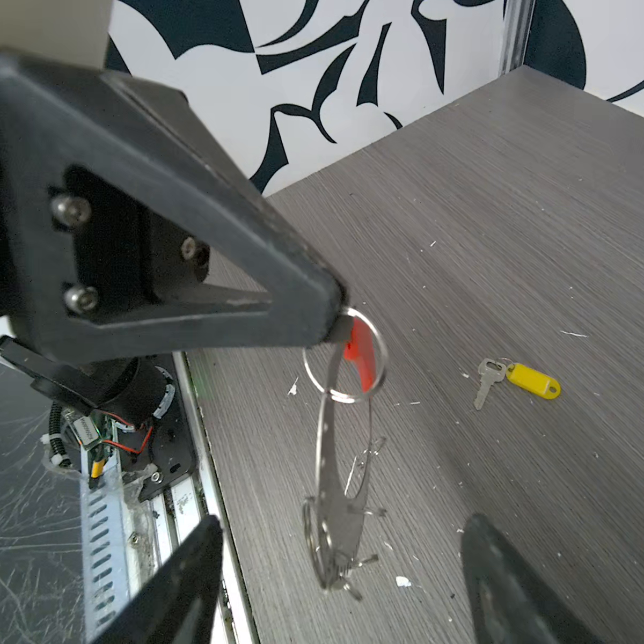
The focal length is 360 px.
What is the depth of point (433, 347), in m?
0.384
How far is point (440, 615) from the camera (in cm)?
26.5
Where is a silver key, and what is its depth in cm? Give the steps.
Pixel: (492, 370)
Edge pixels: (479, 409), (495, 360)
Size in pixels = sqrt((495 - 479)^2 + (409 - 360)^2) = 52 px
Physical size: about 5.1 cm
Distance = focal length * physical size / size in pixels = 360 * 5.1 / 52 = 35.3 cm
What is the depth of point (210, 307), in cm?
9.2
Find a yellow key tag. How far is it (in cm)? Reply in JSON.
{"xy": [524, 377], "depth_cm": 34.4}
